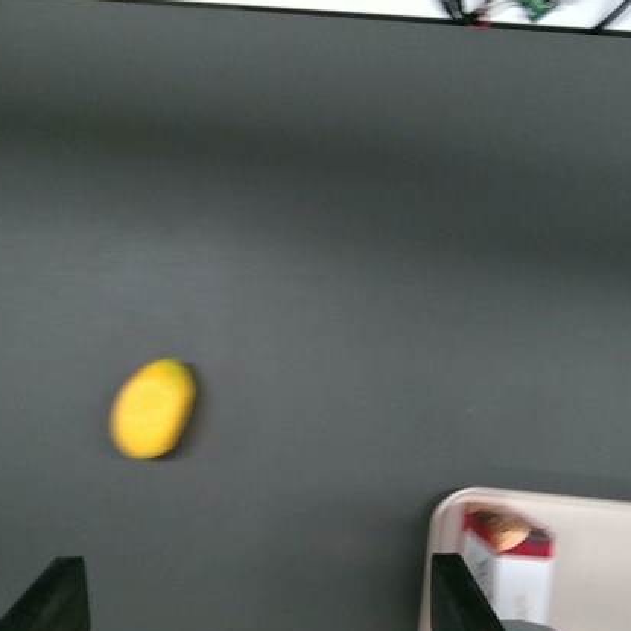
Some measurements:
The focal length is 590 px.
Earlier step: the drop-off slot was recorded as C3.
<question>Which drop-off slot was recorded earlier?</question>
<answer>Slot C3</answer>
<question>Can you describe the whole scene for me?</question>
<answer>A yellow, oval, fruit-like object lies on a plain dark grey surface. At the lower right is a pale bin holding a red and white carton, and two dark gripper fingers show along the bottom edge. Some wires and a bit of green circuit board are visible on a bright area at the top.</answer>
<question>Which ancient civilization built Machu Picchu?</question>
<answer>The Inca</answer>
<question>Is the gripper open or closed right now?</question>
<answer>The gripper is open, with its two dark fingers far apart.</answer>
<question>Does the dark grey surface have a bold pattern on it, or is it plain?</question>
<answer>It is plain</answer>
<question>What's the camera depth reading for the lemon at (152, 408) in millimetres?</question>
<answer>465</answer>
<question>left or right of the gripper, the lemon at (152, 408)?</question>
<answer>left</answer>
